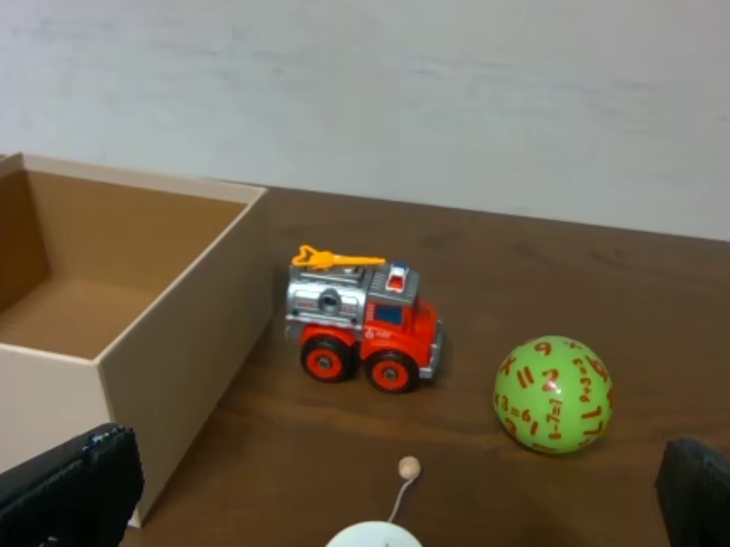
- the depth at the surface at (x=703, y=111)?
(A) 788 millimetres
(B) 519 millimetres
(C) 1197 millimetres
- (B)
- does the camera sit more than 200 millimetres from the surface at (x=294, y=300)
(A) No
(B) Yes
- (B)
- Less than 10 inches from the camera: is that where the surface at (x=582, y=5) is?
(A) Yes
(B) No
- (B)
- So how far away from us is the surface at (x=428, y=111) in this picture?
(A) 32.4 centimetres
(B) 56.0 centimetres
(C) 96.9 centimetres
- (B)
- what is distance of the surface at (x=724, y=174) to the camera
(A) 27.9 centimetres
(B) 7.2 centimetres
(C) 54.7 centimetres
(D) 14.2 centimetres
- (C)
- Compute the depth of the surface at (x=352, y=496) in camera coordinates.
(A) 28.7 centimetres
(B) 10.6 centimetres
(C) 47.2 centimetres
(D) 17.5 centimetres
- (A)
